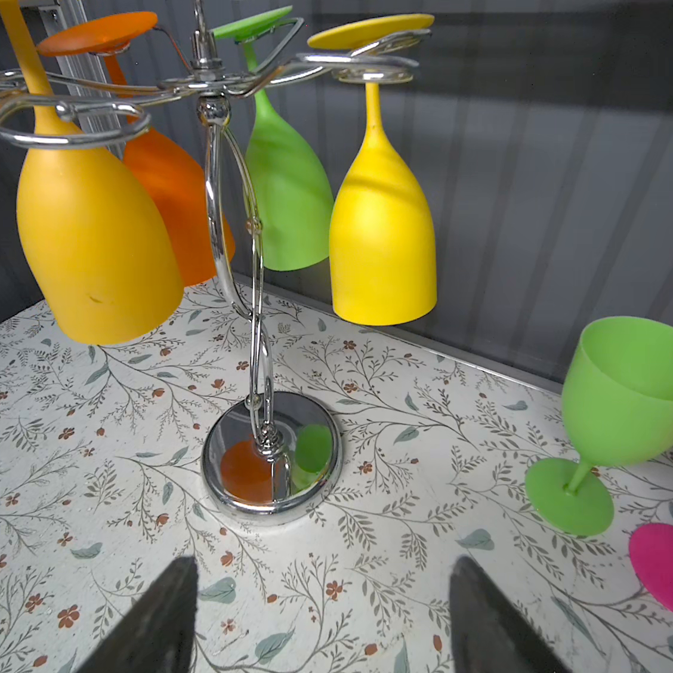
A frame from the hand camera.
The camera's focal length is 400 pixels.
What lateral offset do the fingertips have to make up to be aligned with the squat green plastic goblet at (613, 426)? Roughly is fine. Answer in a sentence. The left-right offset of the squat green plastic goblet at (613, 426) with respect to the end effector is 20 centimeters to the right.
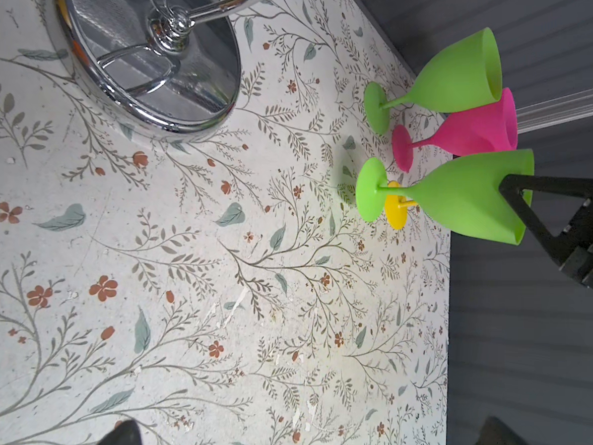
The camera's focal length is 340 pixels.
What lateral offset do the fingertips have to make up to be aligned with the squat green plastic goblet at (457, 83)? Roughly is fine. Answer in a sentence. The left-right offset of the squat green plastic goblet at (457, 83) with respect to the end effector is 19 centimeters to the right.
